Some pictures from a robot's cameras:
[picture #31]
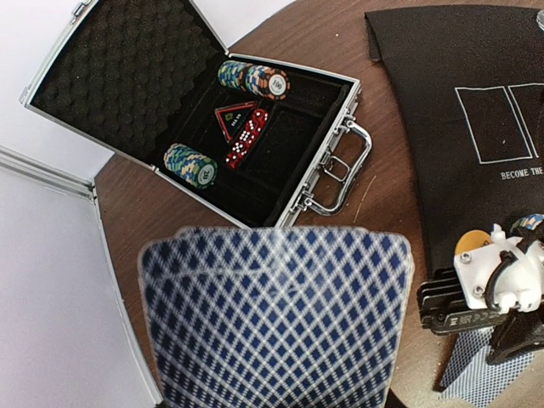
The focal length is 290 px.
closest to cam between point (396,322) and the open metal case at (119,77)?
point (396,322)
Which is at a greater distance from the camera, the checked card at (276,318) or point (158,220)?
point (158,220)
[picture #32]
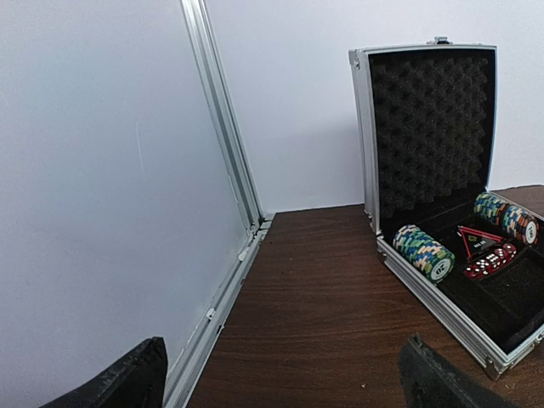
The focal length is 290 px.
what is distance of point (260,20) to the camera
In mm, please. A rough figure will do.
~385 millimeters
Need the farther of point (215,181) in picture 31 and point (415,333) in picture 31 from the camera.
point (215,181) in picture 31
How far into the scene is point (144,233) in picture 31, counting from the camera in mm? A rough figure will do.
~392 millimeters
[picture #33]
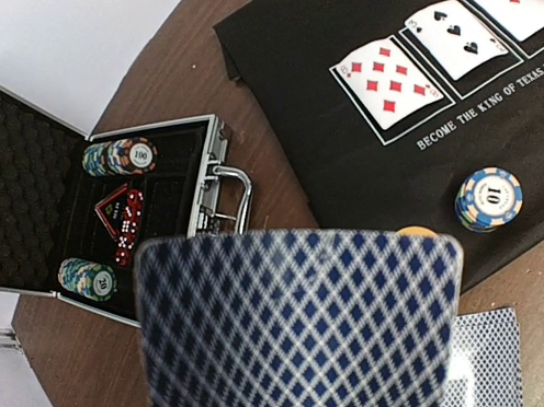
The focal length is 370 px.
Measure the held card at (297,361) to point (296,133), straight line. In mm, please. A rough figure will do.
~275 millimeters
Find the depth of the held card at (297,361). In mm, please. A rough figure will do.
~51 millimeters
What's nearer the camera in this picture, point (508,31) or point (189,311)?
point (189,311)
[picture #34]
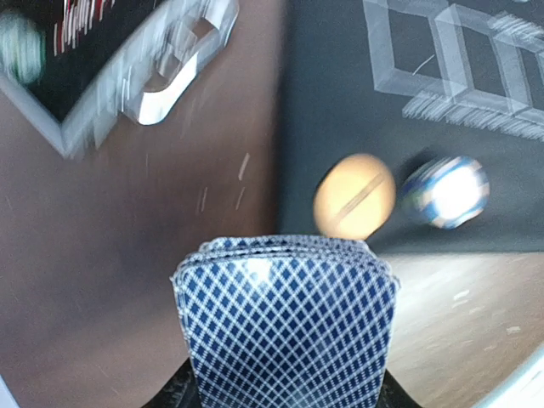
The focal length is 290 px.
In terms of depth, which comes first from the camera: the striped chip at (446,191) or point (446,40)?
the striped chip at (446,191)
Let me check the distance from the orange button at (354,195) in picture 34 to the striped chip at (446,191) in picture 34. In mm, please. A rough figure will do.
~60 millimeters
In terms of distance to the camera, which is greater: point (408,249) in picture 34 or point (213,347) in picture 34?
point (408,249) in picture 34
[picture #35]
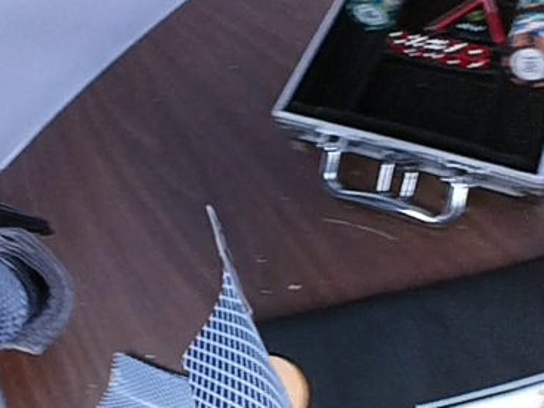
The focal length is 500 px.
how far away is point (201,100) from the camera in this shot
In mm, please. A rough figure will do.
~466 millimeters
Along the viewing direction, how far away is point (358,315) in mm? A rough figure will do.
~313 millimeters
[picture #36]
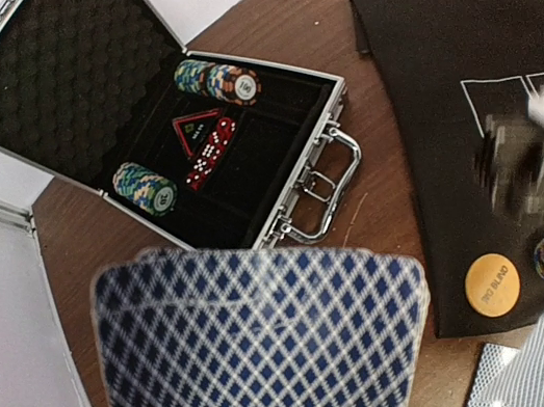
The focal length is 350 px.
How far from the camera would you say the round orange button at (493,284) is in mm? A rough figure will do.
~225 millimeters
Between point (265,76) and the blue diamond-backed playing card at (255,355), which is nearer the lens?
the blue diamond-backed playing card at (255,355)
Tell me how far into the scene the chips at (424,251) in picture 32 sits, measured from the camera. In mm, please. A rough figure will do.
~265 millimeters
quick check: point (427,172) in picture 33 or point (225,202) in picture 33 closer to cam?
point (427,172) in picture 33
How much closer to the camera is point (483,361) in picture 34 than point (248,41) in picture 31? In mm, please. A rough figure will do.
230 millimeters
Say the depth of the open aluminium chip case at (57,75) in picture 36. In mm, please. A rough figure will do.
~273 millimeters
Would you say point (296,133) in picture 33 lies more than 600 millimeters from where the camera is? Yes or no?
no
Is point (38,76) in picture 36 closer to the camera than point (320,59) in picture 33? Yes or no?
yes
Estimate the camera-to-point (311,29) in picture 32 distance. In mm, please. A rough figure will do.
~378 millimeters
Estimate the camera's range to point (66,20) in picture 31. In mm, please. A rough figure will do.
~253 millimeters
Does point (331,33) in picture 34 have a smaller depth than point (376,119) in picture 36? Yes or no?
yes
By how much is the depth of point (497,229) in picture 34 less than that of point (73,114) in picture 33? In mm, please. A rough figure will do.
284 millimeters
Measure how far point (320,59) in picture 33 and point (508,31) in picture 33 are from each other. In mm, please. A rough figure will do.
~179 millimeters
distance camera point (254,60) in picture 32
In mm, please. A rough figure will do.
~420 millimeters
